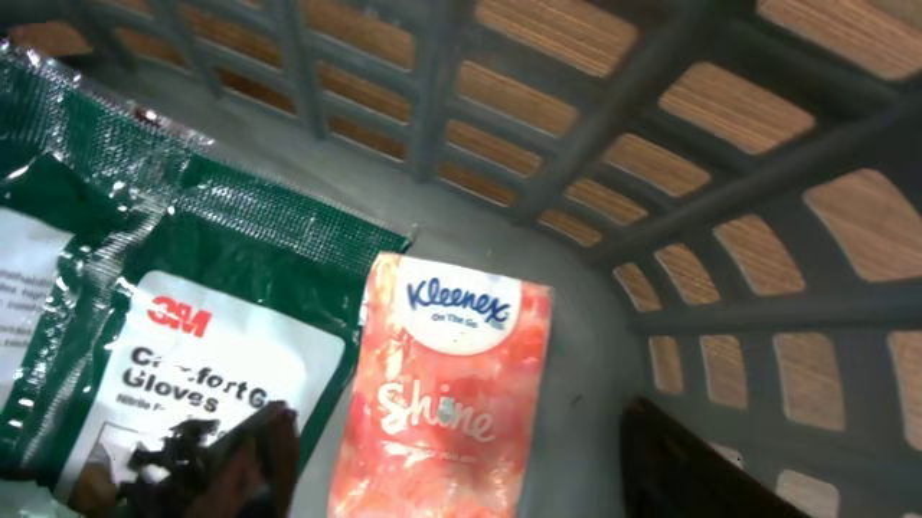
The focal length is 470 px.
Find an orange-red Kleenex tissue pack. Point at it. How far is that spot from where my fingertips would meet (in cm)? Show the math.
Where the fingertips would meet: at (457, 425), depth ~ 9.5 cm
Orange-red Kleenex tissue pack: at (448, 382), depth ~ 12.8 cm
Ahead = object depth - fingertip depth = 12.8 - 9.5 = 3.3 cm
Right of the fingertips ~ -0.3 cm
Down from the fingertips ~ 0.0 cm
Total distance = sqrt(ahead**2 + right**2 + down**2) = sqrt(3.3**2 + (-0.3)**2 + 0.0**2) = 3.3 cm
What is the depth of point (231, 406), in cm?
13.6
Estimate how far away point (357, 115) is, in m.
0.127
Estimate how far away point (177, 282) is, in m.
0.134
